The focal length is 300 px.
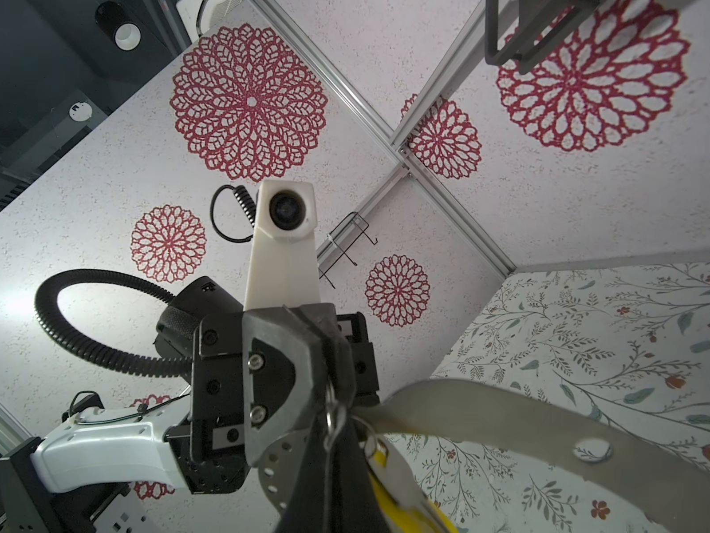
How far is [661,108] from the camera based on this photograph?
1.229ft

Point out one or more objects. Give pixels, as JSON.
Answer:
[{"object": "yellow key", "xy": [392, 485]}]

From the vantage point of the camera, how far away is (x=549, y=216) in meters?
0.60

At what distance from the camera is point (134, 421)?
27.1 cm

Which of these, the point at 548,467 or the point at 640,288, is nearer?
the point at 548,467

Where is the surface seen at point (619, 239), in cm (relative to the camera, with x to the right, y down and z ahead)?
(44.1, -4.4, 53.3)

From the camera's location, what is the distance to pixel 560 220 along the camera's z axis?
0.59m

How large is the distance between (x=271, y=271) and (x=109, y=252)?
2.257 feet

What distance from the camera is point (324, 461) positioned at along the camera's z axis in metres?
0.07

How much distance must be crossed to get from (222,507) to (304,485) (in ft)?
2.62

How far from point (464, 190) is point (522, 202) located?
0.446 feet

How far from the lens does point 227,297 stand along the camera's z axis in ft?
0.80

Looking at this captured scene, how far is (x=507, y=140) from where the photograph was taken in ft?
1.79

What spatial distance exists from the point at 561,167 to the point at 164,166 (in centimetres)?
80.7

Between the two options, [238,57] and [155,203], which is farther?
[238,57]

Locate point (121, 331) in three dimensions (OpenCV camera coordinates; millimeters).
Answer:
(-524, 135, 633)

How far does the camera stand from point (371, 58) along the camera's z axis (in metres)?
0.63

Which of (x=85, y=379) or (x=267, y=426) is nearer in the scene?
(x=267, y=426)
